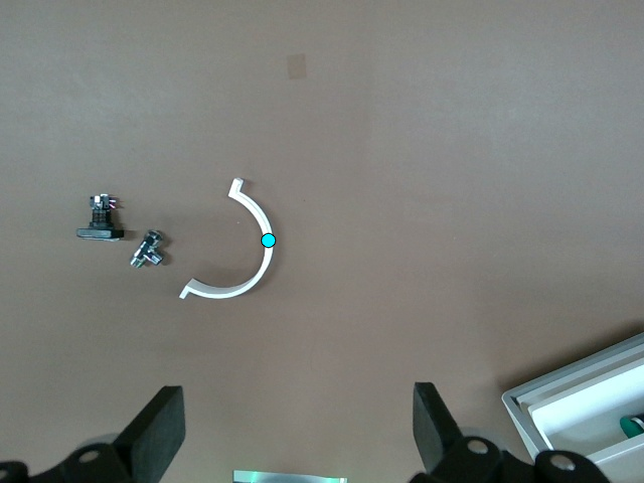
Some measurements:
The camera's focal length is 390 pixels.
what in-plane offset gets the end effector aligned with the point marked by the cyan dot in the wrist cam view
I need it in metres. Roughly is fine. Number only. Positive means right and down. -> [-0.07, -0.04]
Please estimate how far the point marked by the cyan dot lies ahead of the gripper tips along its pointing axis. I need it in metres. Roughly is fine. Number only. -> 0.38
